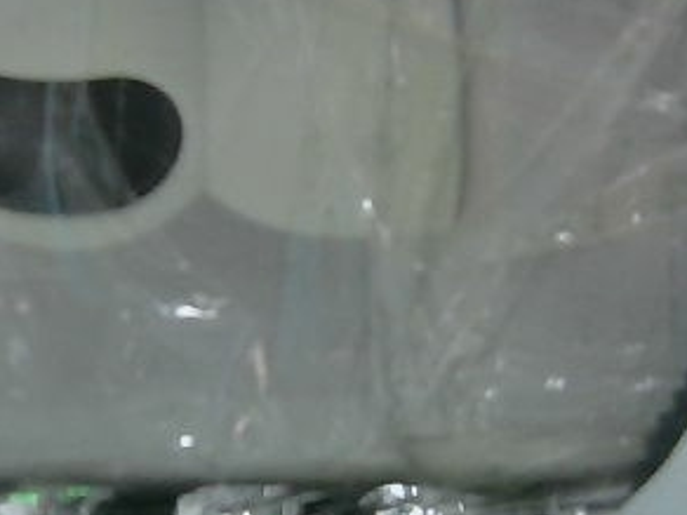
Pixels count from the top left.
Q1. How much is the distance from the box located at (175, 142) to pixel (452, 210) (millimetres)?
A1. 28 millimetres

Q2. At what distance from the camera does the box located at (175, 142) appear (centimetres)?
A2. 10.6 centimetres

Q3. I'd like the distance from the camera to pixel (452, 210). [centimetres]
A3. 10.8 centimetres

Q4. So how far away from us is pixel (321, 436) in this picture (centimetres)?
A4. 10.4 centimetres

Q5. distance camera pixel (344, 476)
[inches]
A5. 4.2 inches

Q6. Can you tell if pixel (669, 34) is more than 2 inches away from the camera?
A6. yes

